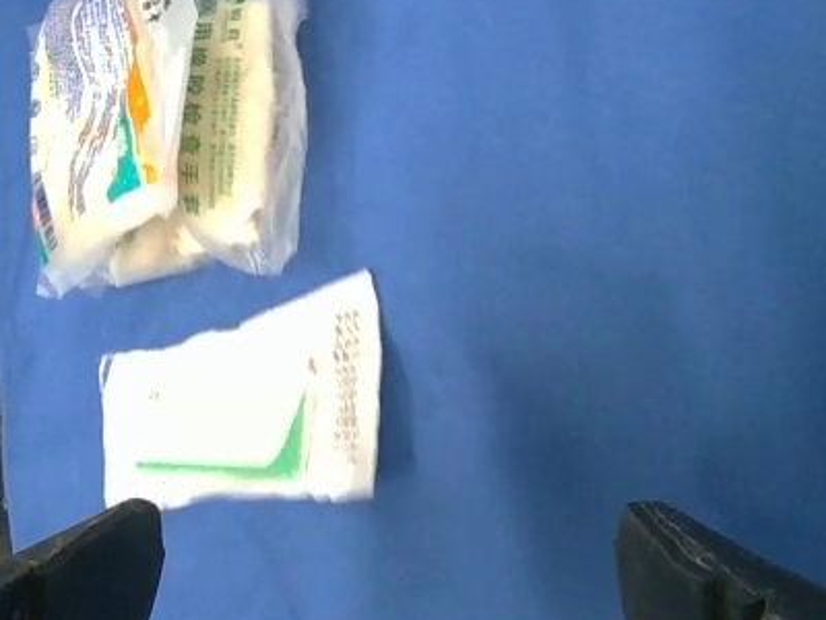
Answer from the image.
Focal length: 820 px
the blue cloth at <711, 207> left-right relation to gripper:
Right.
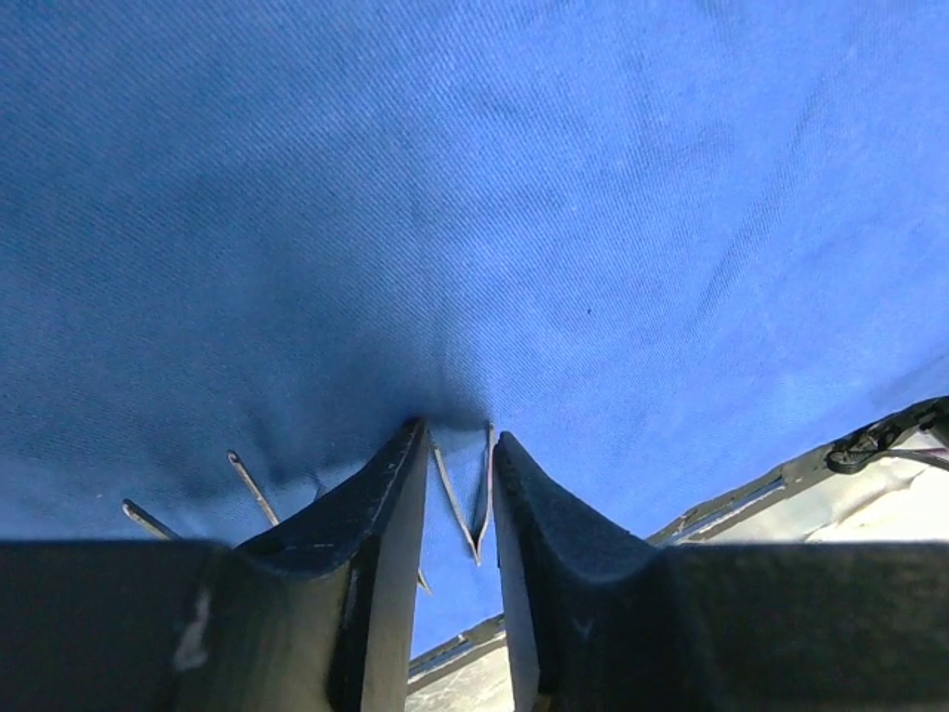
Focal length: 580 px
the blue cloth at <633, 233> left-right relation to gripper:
Right.
